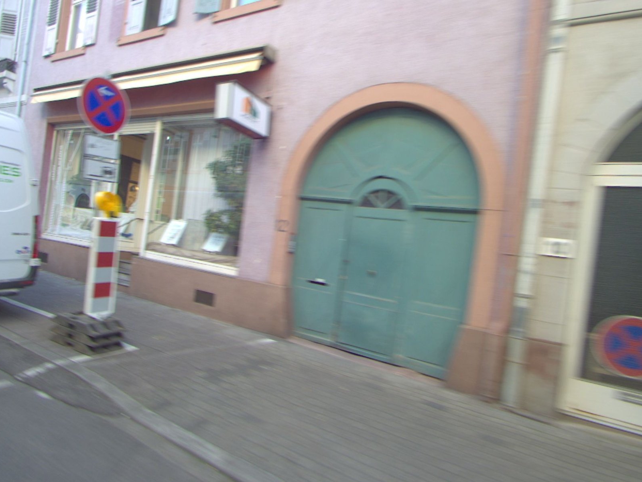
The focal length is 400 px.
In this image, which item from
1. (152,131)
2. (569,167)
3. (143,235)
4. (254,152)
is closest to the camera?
(569,167)

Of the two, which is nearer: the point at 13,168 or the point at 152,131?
the point at 13,168

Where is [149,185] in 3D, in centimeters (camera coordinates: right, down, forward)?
(-399, -123, 903)

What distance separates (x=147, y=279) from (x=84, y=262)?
2103 mm

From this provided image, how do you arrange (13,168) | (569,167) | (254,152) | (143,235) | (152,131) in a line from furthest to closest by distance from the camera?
1. (143,235)
2. (152,131)
3. (254,152)
4. (13,168)
5. (569,167)

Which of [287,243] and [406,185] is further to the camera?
[287,243]

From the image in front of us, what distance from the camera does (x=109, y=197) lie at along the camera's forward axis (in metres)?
8.16

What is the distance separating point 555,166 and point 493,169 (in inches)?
23.1

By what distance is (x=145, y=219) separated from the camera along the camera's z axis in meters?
8.98

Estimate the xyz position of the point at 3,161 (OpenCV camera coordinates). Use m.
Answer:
(-3.95, -0.95, 4.72)

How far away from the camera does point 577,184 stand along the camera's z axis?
427cm

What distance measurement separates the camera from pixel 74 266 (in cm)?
833

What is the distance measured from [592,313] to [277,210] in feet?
13.3

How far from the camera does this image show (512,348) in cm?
437

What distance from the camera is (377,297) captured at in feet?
17.7

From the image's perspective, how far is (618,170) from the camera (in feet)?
14.2

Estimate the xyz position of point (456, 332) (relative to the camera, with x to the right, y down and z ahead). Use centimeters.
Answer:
(163, 107, 486)

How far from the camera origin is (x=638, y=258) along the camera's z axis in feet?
42.0

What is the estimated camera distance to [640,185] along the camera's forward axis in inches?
167

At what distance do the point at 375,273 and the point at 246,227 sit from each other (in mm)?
2170

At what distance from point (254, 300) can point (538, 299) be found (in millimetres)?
3730

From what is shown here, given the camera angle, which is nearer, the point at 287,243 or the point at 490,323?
the point at 490,323

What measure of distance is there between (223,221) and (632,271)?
1276 centimetres
